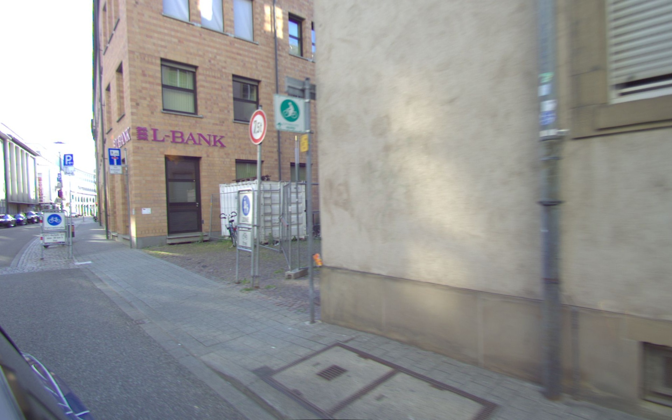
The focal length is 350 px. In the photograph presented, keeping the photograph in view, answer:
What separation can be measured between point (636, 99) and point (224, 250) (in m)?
11.9

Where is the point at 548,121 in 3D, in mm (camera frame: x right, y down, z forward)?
(1578, -618, 2532)

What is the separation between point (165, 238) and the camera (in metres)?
13.8

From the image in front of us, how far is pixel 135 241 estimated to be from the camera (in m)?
13.4

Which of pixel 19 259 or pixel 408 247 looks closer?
pixel 408 247

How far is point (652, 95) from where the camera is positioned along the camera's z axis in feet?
7.05

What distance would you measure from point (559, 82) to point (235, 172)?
1460 centimetres

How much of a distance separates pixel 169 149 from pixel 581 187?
14.3 m

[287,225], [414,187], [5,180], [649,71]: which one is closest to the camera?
[649,71]

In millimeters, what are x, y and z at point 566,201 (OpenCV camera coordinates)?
(1608, -52, 2379)

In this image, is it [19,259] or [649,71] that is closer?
[649,71]

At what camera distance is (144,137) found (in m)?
13.3

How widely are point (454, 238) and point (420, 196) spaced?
1.64ft

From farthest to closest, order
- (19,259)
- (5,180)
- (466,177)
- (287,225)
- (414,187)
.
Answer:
(5,180) → (19,259) → (287,225) → (414,187) → (466,177)

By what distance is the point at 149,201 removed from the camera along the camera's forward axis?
531 inches

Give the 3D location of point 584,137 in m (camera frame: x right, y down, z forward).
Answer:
(1.74, -0.48, 2.40)

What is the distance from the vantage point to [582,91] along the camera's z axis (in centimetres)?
238

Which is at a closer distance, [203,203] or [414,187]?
[414,187]

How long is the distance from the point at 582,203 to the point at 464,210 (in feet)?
2.75

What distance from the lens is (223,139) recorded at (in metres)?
15.3

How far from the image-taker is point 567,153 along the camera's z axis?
2.35 meters

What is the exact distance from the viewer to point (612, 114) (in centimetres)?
225

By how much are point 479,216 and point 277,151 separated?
49.5ft
